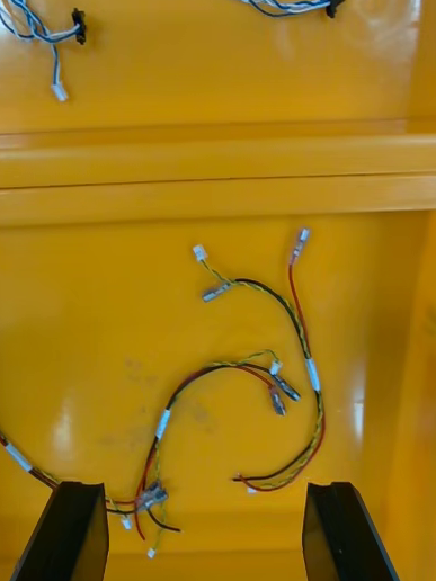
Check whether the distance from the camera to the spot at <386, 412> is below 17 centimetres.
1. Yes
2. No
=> 2
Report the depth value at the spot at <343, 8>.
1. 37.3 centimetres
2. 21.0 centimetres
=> 2
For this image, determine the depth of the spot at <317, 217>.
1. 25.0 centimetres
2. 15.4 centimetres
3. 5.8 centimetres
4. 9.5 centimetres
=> 1
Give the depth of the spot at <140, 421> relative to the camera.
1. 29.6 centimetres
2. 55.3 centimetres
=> 1
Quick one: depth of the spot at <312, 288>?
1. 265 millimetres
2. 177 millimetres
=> 1
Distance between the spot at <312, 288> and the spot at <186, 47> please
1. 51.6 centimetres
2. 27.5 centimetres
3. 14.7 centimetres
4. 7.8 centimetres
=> 3
